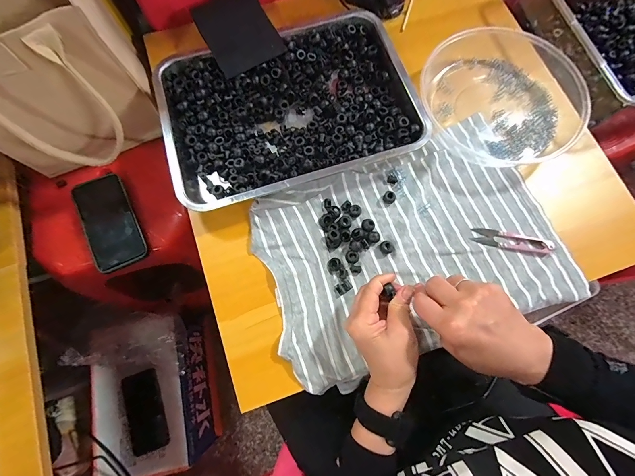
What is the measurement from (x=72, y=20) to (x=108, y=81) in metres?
0.08

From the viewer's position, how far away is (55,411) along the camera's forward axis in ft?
2.65

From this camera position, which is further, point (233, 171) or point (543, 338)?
point (233, 171)

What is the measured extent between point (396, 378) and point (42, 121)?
0.58m

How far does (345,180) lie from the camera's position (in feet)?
1.42

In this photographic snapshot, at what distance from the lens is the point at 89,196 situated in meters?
0.49

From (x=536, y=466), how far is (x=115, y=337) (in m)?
0.90

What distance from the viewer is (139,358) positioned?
2.290ft

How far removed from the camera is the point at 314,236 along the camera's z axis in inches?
16.13

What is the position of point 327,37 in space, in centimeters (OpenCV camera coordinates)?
(1.6, -31.1, 48.5)

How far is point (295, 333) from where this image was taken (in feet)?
1.23

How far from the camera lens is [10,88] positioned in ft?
1.28

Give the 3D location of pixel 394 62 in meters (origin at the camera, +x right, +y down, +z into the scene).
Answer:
(0.111, -0.254, 0.450)

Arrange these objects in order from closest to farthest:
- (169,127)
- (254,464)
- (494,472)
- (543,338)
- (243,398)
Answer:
(494,472) → (543,338) → (243,398) → (169,127) → (254,464)

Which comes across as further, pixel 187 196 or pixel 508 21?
pixel 508 21

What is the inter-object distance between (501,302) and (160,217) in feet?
1.67

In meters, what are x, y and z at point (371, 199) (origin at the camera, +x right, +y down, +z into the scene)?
(0.076, -0.054, 0.430)

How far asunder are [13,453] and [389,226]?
0.57m

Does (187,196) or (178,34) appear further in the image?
(178,34)

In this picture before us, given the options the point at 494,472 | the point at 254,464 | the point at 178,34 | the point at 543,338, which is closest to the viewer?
the point at 494,472

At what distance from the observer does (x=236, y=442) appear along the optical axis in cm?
82.2

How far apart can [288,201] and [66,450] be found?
0.83m

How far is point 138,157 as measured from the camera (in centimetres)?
55.6
